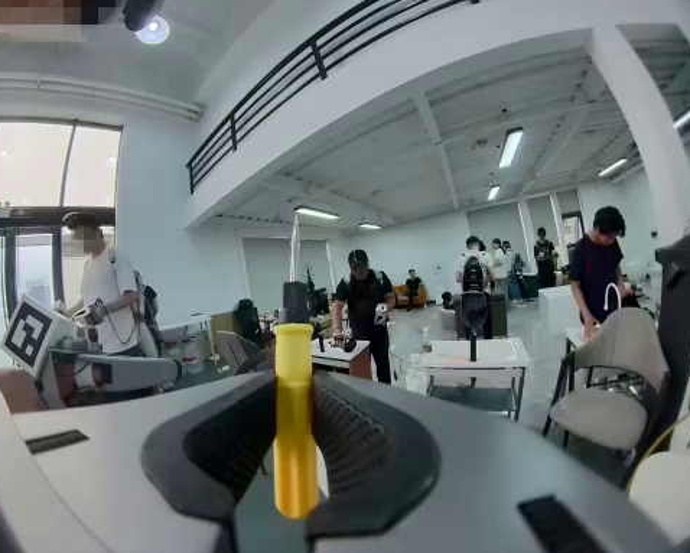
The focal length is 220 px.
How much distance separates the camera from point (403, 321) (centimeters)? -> 531.8
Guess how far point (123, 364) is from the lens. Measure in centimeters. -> 13.0
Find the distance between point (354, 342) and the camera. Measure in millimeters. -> 1869
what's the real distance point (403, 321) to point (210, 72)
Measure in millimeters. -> 6454
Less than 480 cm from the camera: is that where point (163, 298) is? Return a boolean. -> True
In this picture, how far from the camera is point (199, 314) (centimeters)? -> 324.8
